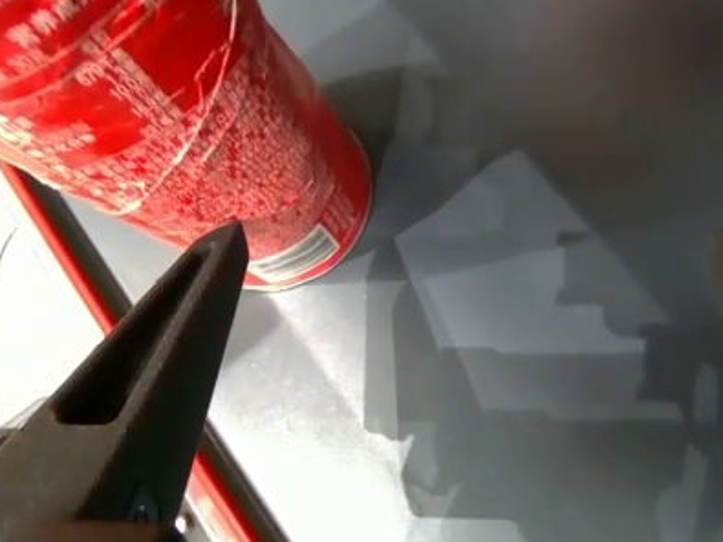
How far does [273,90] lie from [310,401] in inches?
4.56

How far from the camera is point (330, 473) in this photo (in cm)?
20.2

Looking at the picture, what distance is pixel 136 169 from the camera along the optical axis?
11.3 cm

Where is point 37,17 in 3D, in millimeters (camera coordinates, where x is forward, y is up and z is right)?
(77, 31, -39)

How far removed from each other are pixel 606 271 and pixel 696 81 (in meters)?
0.085

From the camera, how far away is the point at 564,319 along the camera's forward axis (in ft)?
0.661

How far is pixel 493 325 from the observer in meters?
0.205

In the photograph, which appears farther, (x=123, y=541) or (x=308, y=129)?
(x=308, y=129)

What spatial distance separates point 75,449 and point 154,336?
24 millimetres

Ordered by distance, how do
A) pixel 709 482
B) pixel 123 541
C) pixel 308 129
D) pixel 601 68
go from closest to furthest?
pixel 123 541 → pixel 308 129 → pixel 709 482 → pixel 601 68

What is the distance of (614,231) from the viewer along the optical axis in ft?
0.676

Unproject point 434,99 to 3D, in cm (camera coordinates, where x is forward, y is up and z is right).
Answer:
(22.8, 6.6, 2.9)

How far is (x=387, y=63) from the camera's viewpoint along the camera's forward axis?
23.4 cm

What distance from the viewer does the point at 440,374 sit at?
20.3 cm

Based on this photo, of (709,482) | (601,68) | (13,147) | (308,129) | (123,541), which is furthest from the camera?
(601,68)

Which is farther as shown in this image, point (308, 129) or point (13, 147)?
point (308, 129)

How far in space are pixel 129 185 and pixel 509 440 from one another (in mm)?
140

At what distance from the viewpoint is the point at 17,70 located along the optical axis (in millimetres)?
82

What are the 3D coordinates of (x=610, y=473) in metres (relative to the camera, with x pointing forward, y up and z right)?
(0.188, -0.067, 0.082)

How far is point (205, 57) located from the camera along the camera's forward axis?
102 mm

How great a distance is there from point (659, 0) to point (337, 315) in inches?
7.00

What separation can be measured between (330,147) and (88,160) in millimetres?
77

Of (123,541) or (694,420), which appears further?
(694,420)
